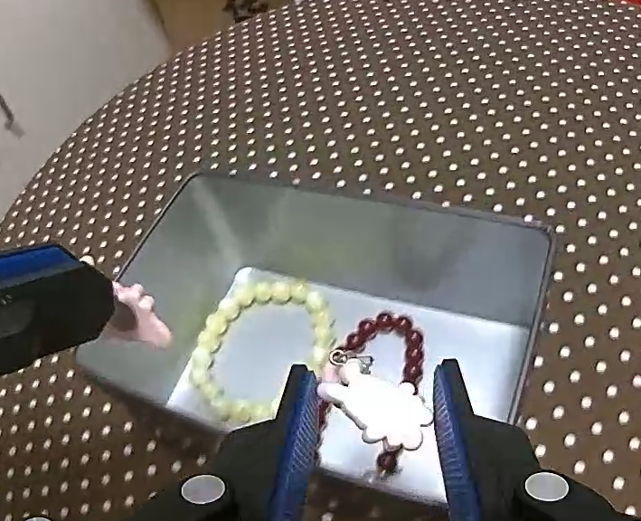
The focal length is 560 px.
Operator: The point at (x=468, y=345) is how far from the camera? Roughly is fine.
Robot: 0.22 m
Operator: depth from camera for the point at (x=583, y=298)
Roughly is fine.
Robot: 0.22 m
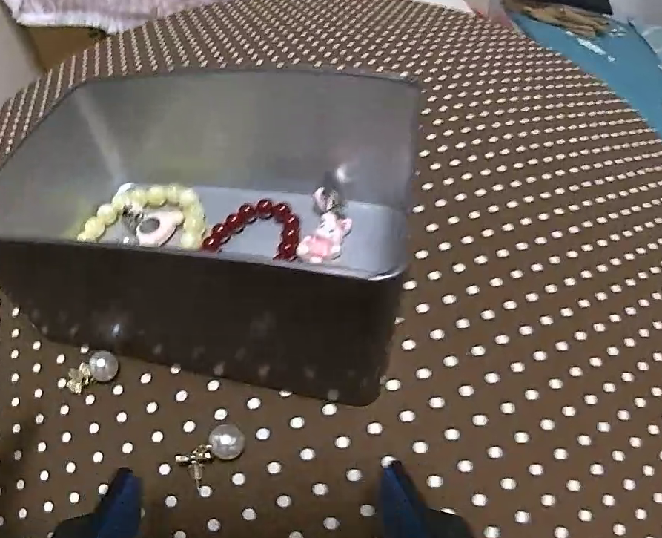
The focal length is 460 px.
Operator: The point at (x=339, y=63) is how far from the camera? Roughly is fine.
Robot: 0.30 m
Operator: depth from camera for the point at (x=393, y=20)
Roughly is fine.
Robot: 0.36 m
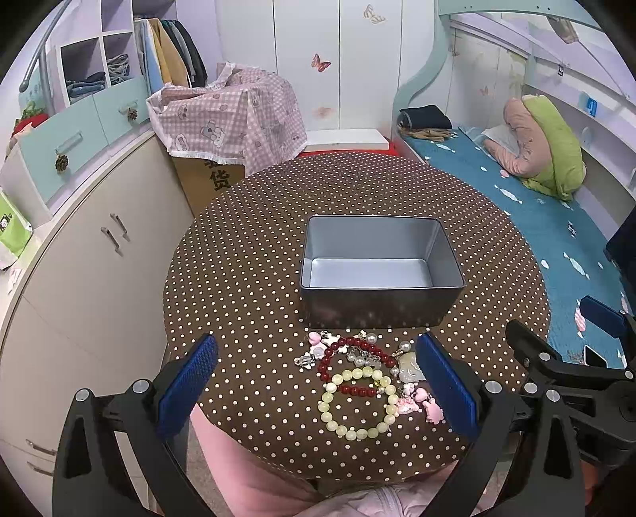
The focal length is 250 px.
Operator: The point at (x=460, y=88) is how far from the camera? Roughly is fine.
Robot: 1.20 m
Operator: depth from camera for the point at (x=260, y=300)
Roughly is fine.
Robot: 0.27 m
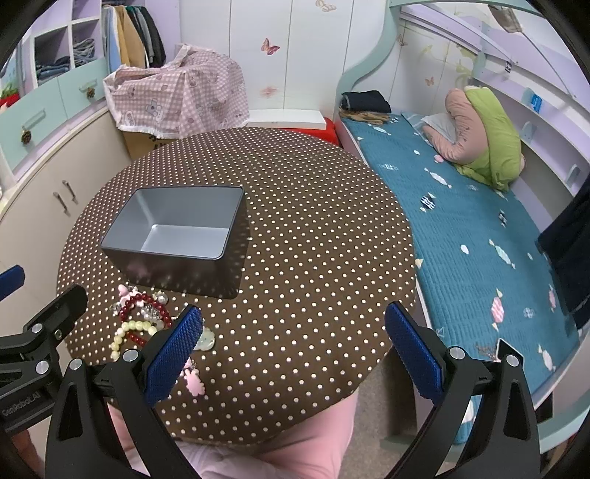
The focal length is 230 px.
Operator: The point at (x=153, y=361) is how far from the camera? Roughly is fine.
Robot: 0.06 m
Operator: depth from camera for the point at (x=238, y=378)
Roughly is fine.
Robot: 0.17 m
